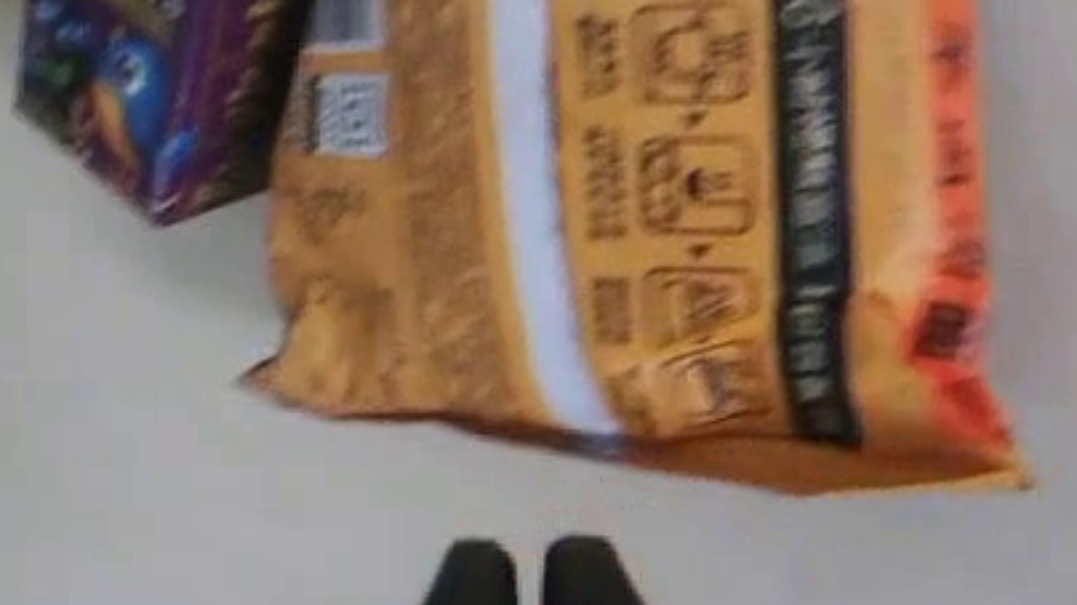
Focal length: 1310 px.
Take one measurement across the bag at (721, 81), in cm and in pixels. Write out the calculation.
True size ~ 12.2 cm
Edge pixels: (289, 118), (980, 59)
Size in the image = sqrt((980 - 289)**2 + (118 - 59)**2) = 694 px
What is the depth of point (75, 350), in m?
0.334
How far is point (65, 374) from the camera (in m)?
0.337
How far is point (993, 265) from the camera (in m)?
0.227
